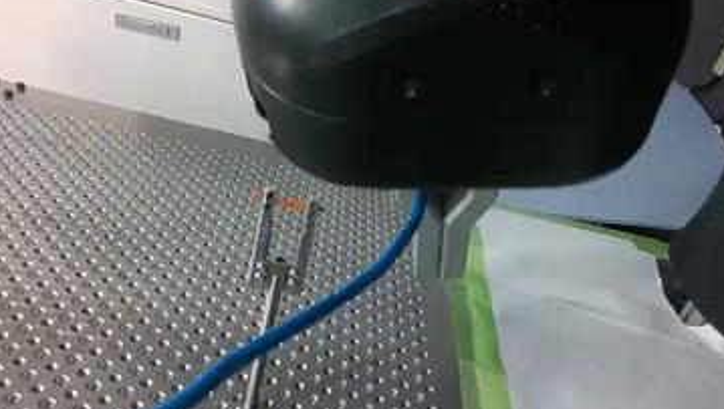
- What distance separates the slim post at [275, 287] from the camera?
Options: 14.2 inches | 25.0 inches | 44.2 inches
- 14.2 inches
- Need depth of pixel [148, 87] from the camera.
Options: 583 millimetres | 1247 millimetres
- 1247 millimetres
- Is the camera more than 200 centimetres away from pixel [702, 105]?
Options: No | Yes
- No
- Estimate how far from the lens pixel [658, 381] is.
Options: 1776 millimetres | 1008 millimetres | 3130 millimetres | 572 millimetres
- 572 millimetres
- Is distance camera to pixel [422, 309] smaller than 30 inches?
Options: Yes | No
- Yes
